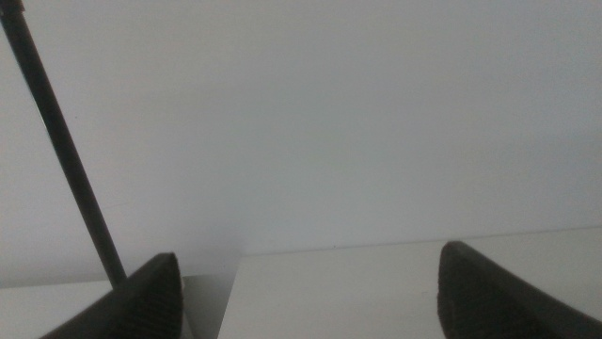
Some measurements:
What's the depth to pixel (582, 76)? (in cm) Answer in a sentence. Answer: The camera is 58.8 cm from pixel (582, 76).
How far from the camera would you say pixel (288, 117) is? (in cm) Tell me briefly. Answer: Around 62.1 cm.
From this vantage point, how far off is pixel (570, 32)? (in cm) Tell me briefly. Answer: 56.5 cm.
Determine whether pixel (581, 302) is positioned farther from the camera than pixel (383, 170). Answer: no
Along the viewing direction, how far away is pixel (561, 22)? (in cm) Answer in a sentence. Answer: It's about 55.9 cm away.
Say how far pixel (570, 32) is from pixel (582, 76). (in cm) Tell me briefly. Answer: Somewhere around 6.6 cm.
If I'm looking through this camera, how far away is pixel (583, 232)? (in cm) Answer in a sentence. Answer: I'd say 66.9 cm.
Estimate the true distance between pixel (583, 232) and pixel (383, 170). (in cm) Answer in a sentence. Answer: I get 33.1 cm.
